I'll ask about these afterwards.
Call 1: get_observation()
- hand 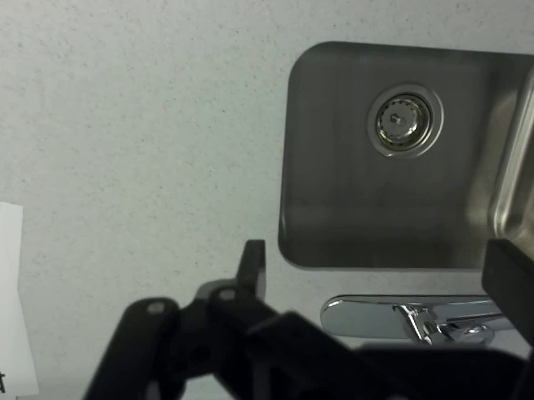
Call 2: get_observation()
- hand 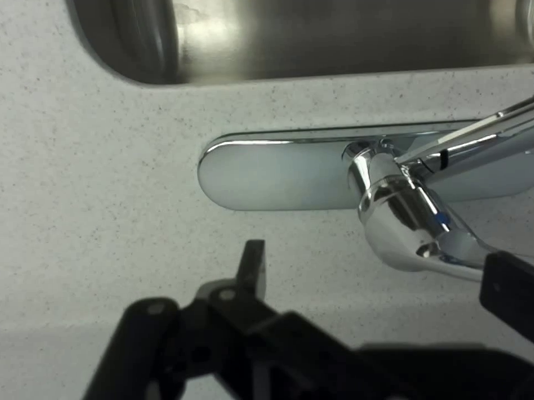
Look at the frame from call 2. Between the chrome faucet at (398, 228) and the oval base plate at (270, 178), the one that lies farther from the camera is the oval base plate.
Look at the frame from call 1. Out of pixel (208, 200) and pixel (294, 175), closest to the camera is pixel (208, 200).
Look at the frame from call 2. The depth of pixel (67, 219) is 32.3 cm.
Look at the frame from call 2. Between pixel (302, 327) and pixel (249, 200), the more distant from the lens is pixel (249, 200).
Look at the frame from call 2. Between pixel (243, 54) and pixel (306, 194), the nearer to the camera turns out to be pixel (306, 194).
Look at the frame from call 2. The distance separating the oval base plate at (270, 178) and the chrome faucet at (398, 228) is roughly 11.4 cm.
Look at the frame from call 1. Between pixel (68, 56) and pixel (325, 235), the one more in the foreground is pixel (68, 56).
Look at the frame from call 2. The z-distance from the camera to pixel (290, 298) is 35.9 cm.
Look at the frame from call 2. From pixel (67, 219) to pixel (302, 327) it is 28.1 cm.
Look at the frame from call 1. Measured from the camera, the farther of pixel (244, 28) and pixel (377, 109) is pixel (377, 109).
